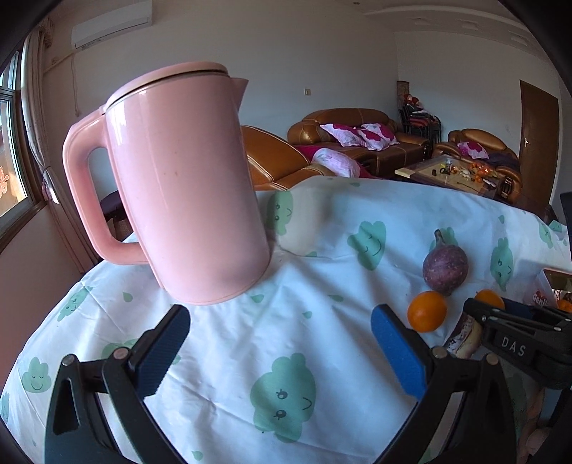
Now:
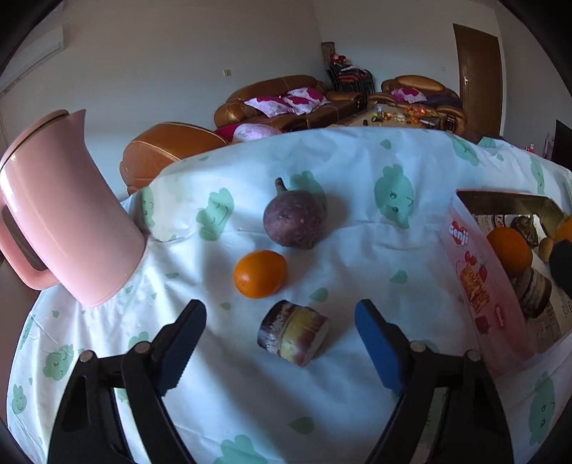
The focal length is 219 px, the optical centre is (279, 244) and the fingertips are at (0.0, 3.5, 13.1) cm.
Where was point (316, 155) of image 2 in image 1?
[458, 217]
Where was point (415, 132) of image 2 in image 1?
[518, 212]
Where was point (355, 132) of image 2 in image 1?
[483, 204]
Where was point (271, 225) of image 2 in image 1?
[438, 271]
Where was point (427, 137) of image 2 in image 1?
[525, 219]
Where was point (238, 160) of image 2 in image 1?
[398, 200]
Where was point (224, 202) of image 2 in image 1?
[376, 235]
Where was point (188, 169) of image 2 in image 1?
[343, 190]
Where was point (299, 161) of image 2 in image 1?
[447, 218]
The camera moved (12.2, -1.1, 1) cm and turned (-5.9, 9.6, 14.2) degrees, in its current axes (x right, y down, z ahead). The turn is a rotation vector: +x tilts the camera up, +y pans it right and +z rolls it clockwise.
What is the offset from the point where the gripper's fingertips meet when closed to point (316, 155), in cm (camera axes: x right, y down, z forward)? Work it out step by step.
In image 1: (458, 217)
Lens distortion: too large to triangulate
Depth: about 20.9 cm
Right of the camera: about 3.7 cm
Down from the camera: about -9.1 cm
From the fingertips = (right, down, depth) - fingertips = (3.7, -9.1, 20.9) - (0.0, 3.5, 13.1) = (3.7, -12.6, 7.8) cm
Between the fingers? no
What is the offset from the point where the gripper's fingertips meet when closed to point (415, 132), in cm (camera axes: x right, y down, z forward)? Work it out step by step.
In image 1: (518, 212)
Lens distortion: too large to triangulate
Depth: about 18.6 cm
Right of the camera: about 15.2 cm
Down from the camera: about -12.5 cm
From the fingertips = (right, down, depth) - fingertips = (15.2, -12.5, 18.6) - (0.0, 3.5, 13.1) = (15.2, -16.0, 5.5) cm
Between the fingers? no
